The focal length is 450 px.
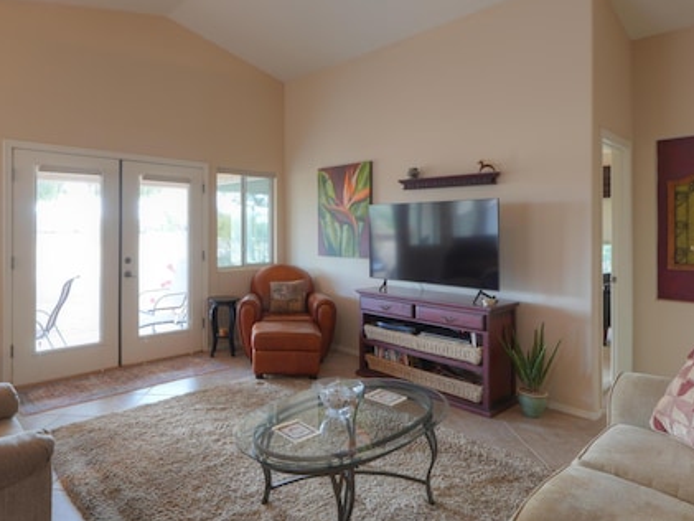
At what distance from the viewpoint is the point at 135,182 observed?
4112 millimetres

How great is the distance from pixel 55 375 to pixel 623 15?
17.9 ft

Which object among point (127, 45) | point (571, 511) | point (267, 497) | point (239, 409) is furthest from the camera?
point (127, 45)

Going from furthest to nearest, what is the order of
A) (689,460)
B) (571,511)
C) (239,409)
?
1. (239,409)
2. (689,460)
3. (571,511)

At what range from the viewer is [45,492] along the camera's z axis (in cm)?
145

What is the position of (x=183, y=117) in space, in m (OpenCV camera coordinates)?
(-1.71, -1.49, 4.43)

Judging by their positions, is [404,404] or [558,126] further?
[558,126]

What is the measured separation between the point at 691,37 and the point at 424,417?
3.62 m

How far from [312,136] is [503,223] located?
2362 millimetres

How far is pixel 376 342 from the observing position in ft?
13.2

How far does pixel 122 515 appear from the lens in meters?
2.02

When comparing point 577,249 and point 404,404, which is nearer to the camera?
point 404,404

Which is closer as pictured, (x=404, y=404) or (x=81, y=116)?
(x=404, y=404)

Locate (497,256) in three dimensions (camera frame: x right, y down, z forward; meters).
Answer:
(1.05, -0.04, 3.50)

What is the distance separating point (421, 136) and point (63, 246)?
3356mm

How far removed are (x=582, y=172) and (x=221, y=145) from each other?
3358 millimetres

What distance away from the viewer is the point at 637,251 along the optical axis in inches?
161

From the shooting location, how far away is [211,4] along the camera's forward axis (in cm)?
396

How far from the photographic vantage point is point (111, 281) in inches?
158

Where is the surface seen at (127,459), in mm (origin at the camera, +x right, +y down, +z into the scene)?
(-1253, 1121, 2486)

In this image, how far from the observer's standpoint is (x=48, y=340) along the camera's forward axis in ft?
12.1

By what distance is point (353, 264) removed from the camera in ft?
15.7

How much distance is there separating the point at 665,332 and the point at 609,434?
241cm
